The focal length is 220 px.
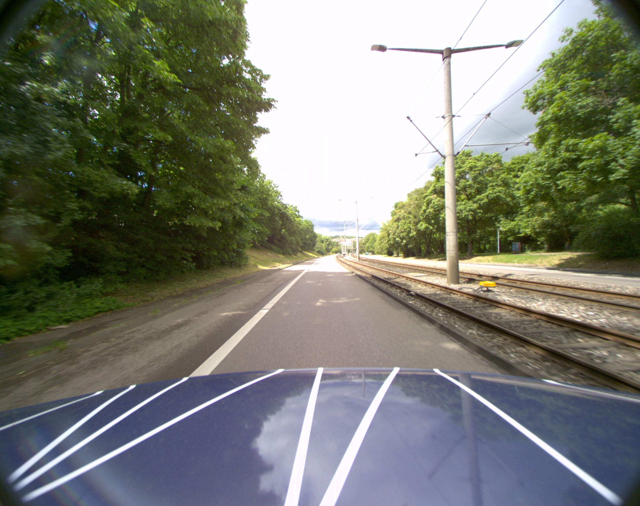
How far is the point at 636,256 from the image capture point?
12.9 meters

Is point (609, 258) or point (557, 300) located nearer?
point (557, 300)

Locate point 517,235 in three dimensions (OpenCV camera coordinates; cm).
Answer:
(3246, -326, 3717)

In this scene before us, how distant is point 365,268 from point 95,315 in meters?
19.8

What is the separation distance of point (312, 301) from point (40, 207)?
726 cm

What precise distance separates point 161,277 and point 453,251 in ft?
41.2

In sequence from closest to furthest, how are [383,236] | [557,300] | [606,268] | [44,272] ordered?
[44,272] < [557,300] < [606,268] < [383,236]

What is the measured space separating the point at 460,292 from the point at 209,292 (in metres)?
10.3

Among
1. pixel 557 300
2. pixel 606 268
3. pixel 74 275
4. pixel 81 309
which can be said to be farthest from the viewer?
pixel 606 268

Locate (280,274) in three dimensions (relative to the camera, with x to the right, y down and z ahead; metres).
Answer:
(-3.42, 1.59, 18.63)

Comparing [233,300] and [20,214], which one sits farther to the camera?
[233,300]

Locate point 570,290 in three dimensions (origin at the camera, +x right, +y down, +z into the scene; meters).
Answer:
(8.83, 1.23, 7.95)

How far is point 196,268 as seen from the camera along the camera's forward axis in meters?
14.2

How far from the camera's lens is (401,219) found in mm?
45739

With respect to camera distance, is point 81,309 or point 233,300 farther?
point 233,300

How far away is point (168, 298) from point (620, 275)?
21.0m

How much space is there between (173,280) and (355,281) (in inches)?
376

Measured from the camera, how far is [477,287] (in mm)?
9366

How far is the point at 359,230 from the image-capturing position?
39.5 metres

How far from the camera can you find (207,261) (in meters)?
14.6

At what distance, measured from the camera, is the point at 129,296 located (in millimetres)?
7999

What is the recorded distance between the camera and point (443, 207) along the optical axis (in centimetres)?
2785

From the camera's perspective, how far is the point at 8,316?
439cm
